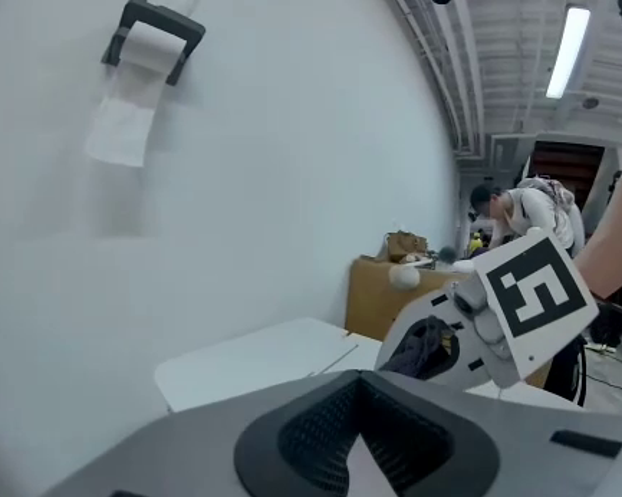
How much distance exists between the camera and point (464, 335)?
137 mm

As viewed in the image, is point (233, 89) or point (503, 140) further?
point (503, 140)

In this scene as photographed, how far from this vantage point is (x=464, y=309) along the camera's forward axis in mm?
141

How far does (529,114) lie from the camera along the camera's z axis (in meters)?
2.064

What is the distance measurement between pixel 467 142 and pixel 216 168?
4.317m

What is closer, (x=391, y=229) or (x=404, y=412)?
(x=404, y=412)

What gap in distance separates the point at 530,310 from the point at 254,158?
63.2 centimetres

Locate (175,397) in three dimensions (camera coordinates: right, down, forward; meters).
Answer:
(-0.183, 0.182, 0.231)

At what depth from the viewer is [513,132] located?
251.5 centimetres

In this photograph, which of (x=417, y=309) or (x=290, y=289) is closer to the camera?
(x=417, y=309)

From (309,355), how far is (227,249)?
1.059ft

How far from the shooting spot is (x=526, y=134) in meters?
2.397

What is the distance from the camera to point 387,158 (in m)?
1.112

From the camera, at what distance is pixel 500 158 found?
122.03 inches

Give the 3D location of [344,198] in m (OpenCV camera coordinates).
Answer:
(0.130, -0.203, 0.867)

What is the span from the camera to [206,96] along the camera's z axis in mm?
458

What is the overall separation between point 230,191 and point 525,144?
487.6 cm

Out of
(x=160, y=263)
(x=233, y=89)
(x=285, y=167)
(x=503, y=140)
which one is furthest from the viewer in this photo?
(x=503, y=140)

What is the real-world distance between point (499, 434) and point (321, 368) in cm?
34.8

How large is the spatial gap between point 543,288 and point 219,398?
1.154 feet

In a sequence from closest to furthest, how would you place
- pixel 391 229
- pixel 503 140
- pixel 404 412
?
pixel 404 412 → pixel 391 229 → pixel 503 140

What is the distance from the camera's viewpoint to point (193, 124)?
44.9 centimetres

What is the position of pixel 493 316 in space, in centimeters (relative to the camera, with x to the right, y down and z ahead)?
(12.6, 4.7, 11.3)
